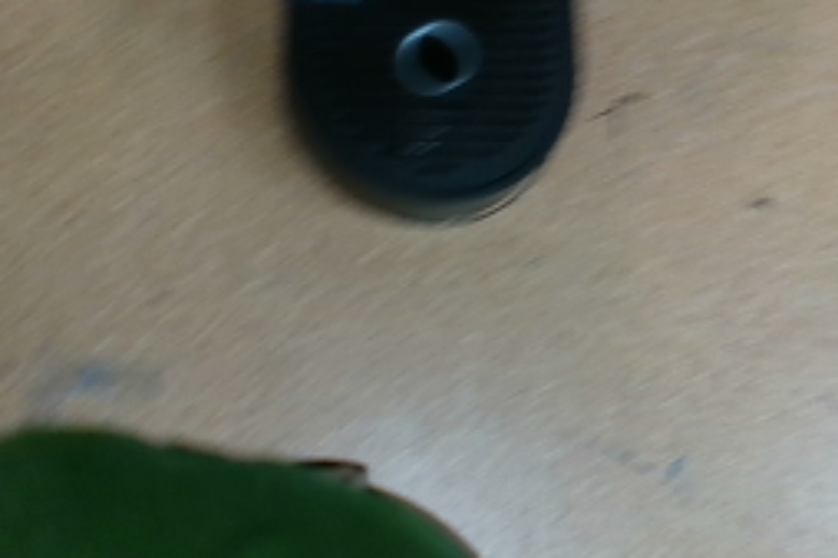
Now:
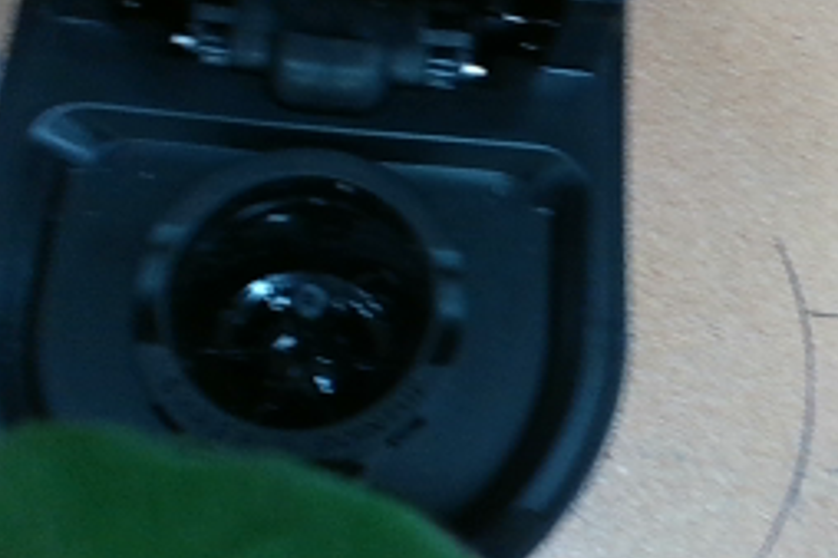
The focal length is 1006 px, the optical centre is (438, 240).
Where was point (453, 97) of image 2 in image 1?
out of view
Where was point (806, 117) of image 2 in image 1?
out of view
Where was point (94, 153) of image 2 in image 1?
out of view
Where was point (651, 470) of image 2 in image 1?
[753, 61]
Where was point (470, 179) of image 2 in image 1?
out of view
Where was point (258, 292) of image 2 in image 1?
out of view
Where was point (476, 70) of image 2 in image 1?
out of view
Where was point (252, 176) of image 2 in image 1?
out of view
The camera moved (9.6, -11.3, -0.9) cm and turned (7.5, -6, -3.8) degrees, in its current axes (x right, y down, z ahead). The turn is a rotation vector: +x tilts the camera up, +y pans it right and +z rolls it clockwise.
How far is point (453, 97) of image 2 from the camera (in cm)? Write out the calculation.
In image 1: out of view, so can't triangulate
Depth ≈ 19.7 cm
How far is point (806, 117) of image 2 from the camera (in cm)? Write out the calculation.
In image 1: out of view, so can't triangulate
Depth ≈ 52.6 cm
